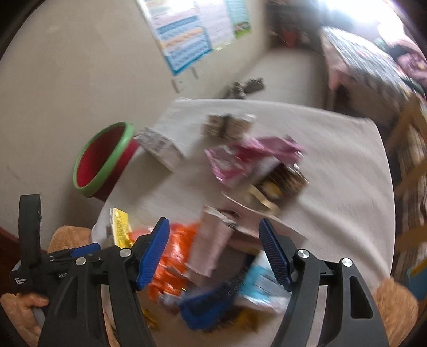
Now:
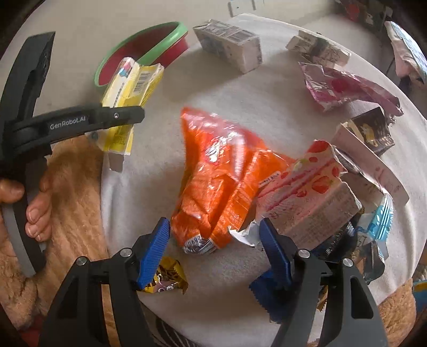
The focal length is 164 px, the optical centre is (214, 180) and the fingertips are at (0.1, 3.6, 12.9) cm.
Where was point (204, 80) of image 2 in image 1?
[146, 183]
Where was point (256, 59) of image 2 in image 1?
[178, 158]
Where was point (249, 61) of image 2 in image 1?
[173, 161]
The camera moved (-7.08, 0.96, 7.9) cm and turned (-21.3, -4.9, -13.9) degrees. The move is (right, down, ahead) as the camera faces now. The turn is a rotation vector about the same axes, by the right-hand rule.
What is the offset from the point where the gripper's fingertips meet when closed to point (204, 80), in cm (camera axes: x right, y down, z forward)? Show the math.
Match in image 1: (146, 183)
Lens distortion: too large to triangulate
Depth by eye ≈ 19.1 cm
Right of the camera ≈ -1.3 cm
Down from the camera ≈ -13.4 cm
Offset = (right, down, depth) − fingertips = (-1.3, -13.4, 19.1) − (0.1, 3.6, 12.9) = (-1.4, -17.0, 6.2) cm
Between the fingers? no
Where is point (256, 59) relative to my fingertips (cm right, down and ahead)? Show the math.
Match in image 1: (178, 158)
Lens distortion: too large to triangulate
Depth by eye ≈ 16.6 cm
Right of the camera ≈ 5.5 cm
Down from the camera ≈ -15.6 cm
Offset = (right, down, depth) − fingertips = (5.5, -15.6, 16.6) − (0.1, 3.6, 12.9) = (5.4, -19.2, 3.7) cm
Between the fingers? no
